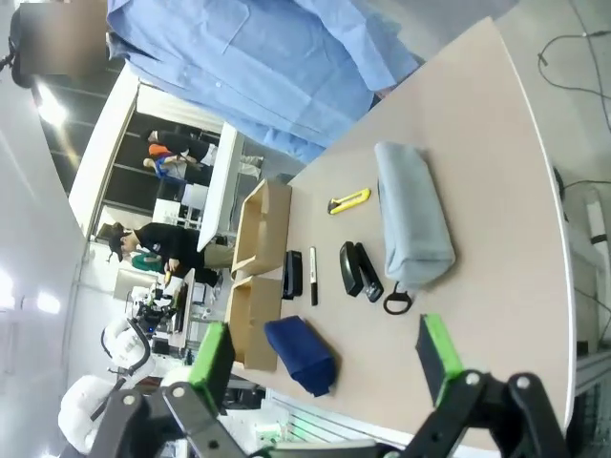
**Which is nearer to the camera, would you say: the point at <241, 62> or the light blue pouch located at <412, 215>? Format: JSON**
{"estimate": "light blue pouch located at <412, 215>"}

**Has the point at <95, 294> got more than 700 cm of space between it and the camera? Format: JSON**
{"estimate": false}

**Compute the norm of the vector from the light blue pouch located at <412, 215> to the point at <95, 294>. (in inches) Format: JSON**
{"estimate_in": 227.0}

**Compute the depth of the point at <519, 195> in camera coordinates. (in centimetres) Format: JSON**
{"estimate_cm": 34.6}

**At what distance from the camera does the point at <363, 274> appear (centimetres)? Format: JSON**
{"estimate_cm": 57.1}

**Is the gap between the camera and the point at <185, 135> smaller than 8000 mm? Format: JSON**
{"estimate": true}

